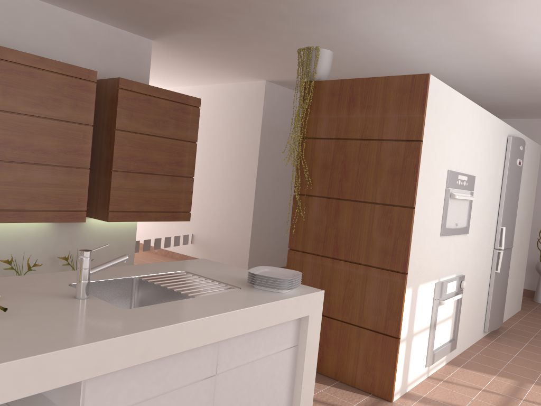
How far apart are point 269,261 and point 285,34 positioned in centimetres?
321

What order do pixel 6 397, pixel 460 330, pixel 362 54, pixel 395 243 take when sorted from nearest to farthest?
pixel 6 397 < pixel 395 243 < pixel 460 330 < pixel 362 54

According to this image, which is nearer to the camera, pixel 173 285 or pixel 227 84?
pixel 173 285

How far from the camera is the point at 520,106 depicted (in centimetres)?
586

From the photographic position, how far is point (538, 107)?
19.1ft

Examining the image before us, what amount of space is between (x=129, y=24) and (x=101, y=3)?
1.50 feet

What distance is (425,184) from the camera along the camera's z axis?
2.90m

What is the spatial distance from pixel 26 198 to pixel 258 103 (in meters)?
3.20

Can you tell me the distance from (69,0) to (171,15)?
0.78 metres

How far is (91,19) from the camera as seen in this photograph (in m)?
4.00

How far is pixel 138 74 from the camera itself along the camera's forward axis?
173 inches

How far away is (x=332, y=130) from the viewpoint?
10.4 ft

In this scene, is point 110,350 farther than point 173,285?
No

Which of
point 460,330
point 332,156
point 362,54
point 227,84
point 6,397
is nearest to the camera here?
point 6,397

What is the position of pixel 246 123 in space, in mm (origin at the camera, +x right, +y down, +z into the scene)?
(-308, -1010, 5994)

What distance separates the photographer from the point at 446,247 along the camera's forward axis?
3.33m

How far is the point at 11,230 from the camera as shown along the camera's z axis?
3.68 m

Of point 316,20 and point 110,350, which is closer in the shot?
point 110,350

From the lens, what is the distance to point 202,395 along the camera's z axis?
167cm

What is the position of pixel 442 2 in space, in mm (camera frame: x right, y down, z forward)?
(1088, -1261, 2954)

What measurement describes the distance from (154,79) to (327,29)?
11.4 feet

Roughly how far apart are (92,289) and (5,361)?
0.84 m

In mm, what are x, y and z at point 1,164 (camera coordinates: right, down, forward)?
(-1853, -264, 3225)
